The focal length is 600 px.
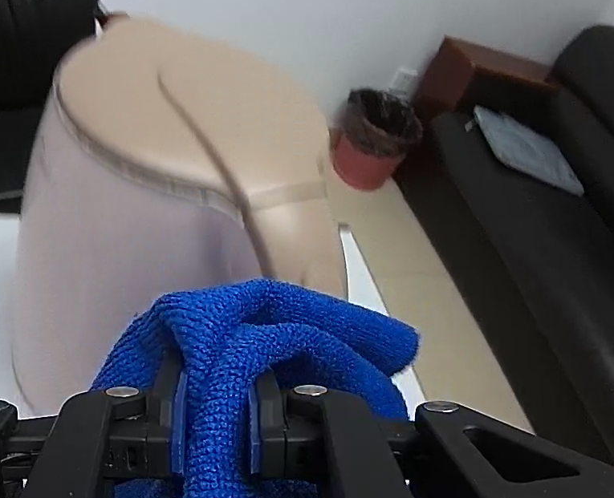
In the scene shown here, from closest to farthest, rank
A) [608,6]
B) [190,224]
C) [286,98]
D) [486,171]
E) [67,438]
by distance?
[67,438]
[190,224]
[286,98]
[486,171]
[608,6]

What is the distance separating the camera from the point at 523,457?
85 mm

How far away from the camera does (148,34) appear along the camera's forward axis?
10.96 inches

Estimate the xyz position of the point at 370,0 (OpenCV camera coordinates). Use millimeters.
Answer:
(206, -737, 1703)

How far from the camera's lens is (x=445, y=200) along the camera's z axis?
1.839 metres

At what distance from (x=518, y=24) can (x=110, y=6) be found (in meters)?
1.373

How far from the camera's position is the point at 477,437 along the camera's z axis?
0.092 metres

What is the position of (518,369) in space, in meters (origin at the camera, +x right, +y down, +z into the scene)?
(0.596, 0.334, 1.597)

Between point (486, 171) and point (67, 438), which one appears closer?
point (67, 438)

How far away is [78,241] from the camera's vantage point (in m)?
0.249

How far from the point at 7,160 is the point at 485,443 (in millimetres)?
967

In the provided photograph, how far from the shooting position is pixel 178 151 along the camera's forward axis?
0.739ft

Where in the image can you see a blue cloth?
[258,339]

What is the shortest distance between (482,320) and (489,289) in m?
0.103

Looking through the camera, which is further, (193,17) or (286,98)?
(193,17)

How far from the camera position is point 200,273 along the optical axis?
0.790ft

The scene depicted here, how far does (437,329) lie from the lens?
170.3 cm

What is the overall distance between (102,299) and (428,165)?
5.724 ft
